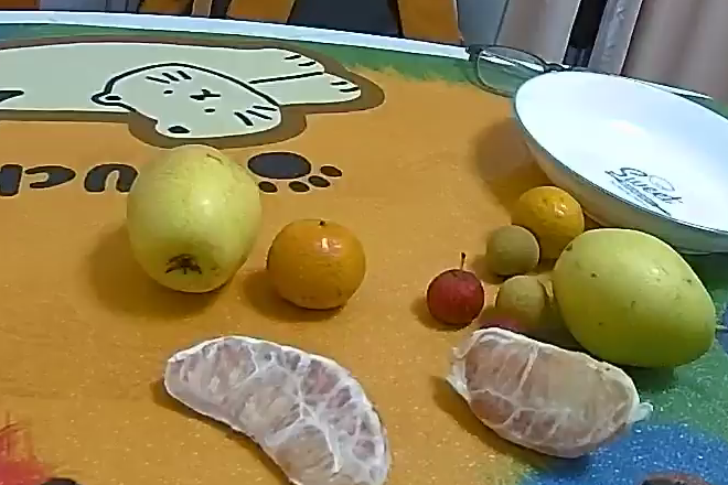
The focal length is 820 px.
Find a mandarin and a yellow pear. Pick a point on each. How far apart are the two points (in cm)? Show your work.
Mandarin: pixel (318, 265), depth ≈ 35.8 cm
Yellow pear: pixel (194, 215), depth ≈ 33.6 cm
Difference in the image plane ≈ 5.4 cm
Depth difference = 35.8 − 33.6 = 2.2 cm
Total distance = √(difference in the image plane² + depth difference²) = √(5.4² + 2.2²) = 5.8 cm
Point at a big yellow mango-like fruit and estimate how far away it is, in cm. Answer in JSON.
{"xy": [635, 298], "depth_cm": 34.5}
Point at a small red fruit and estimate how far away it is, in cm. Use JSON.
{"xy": [456, 295], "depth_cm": 37.5}
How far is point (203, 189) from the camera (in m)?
0.341
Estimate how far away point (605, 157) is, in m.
0.539
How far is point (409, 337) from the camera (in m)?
0.372
